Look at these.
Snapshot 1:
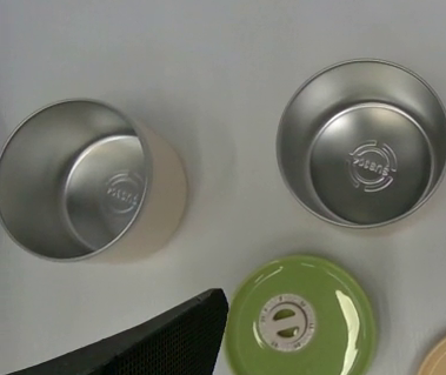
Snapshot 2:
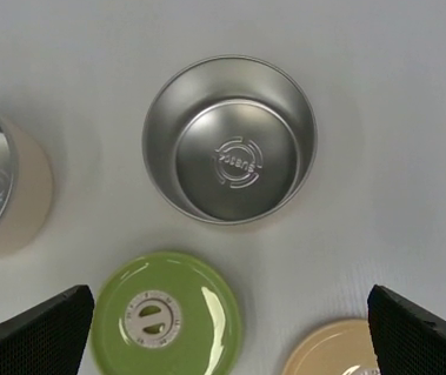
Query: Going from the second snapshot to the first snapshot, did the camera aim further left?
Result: yes
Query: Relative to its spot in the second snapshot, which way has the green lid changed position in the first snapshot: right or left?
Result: right
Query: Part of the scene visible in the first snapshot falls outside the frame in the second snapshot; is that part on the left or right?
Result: left
